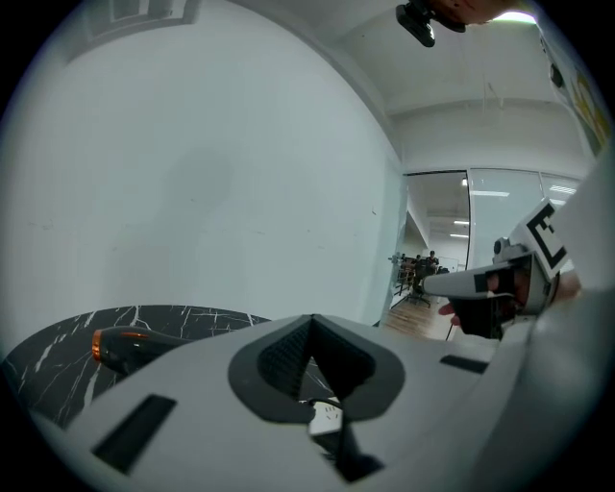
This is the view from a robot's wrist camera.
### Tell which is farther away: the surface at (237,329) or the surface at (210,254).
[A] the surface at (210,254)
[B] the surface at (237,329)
[A] the surface at (210,254)

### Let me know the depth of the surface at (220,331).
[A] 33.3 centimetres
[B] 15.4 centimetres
[A] 33.3 centimetres

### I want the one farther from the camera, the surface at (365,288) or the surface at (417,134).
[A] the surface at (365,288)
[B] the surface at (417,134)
[B] the surface at (417,134)

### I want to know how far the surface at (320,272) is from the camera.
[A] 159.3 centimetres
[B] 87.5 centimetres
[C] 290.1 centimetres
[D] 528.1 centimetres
[B] 87.5 centimetres

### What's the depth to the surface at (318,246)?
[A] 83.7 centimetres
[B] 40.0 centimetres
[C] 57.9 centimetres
[A] 83.7 centimetres

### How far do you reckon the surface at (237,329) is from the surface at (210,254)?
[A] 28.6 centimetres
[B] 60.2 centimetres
[A] 28.6 centimetres

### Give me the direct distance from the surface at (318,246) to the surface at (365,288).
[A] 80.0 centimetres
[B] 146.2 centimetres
[A] 80.0 centimetres

